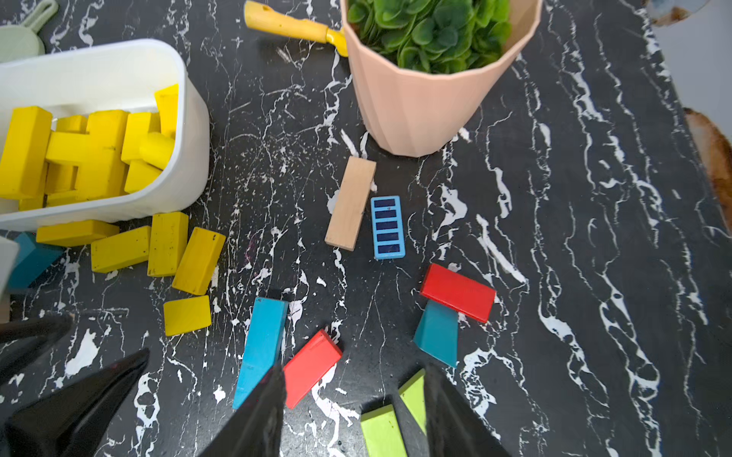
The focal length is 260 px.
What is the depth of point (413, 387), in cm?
21.9
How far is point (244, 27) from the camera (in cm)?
34.0
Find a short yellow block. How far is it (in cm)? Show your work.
Location: (199, 261)
Edges: (183, 255), (214, 267)
Size in pixels = √((214 - 183)² + (267 - 255)²) = 33 px
Real size ≈ 3.3 cm
Depth = focal length · real size / size in pixels = 260 · 3.3 / 33 = 26.0 cm
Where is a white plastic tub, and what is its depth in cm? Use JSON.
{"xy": [113, 77], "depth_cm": 28.3}
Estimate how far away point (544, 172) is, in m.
0.269
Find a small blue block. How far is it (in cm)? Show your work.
Location: (435, 337)
Edges: (418, 324), (456, 339)
Size in pixels = √((456 - 418)² + (339 - 324)²) = 41 px
Real size ≈ 3.4 cm
Depth = focal length · real size / size in pixels = 260 · 3.4 / 41 = 21.6 cm
